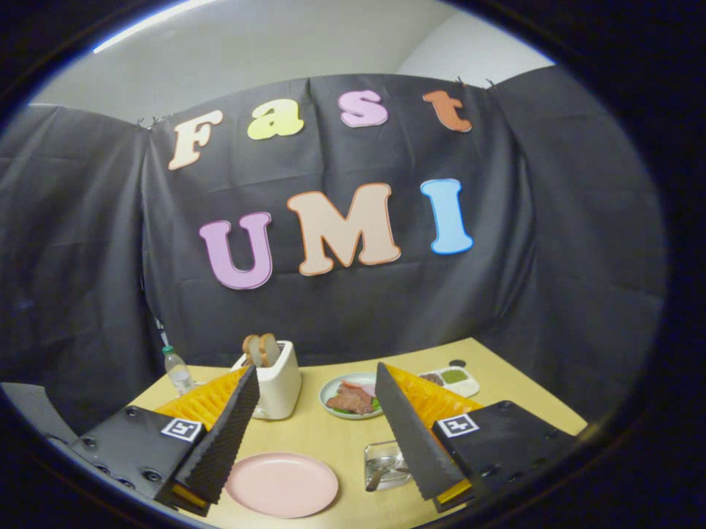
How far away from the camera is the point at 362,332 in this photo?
31.65 inches

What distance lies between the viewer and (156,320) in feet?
2.376

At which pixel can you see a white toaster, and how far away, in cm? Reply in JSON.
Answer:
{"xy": [276, 382], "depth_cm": 42.8}

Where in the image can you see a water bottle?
[178, 371]

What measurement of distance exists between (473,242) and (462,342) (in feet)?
1.327

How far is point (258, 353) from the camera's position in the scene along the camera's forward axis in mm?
495

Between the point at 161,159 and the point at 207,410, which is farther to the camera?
the point at 161,159

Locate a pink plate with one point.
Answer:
[282, 483]

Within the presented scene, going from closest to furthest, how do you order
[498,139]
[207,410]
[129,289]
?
[207,410] → [129,289] → [498,139]

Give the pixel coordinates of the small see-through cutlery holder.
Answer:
(387, 463)

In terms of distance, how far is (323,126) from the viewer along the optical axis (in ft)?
2.411

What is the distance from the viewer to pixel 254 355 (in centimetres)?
49.0

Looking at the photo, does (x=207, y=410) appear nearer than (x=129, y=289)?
Yes

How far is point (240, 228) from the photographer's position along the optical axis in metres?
0.747

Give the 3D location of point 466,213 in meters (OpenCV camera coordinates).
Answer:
(0.410, -0.209, 0.776)

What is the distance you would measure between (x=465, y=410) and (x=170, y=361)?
0.622m

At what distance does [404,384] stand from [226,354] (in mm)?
887

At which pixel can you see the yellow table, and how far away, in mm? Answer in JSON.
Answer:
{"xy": [345, 433], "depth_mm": 394}

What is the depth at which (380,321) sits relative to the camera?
0.805m

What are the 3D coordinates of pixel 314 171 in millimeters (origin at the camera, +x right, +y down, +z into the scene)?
(-120, -360, 746)

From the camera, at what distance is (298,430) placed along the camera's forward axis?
406 millimetres

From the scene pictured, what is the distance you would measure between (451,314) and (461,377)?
301 millimetres
